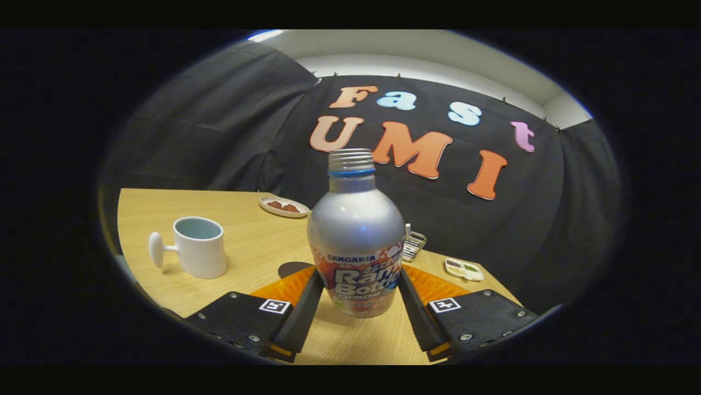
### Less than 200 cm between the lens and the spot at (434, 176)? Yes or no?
yes

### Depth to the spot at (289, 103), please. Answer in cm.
83 cm

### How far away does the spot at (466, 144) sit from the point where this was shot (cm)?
67 cm

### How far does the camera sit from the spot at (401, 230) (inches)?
4 in

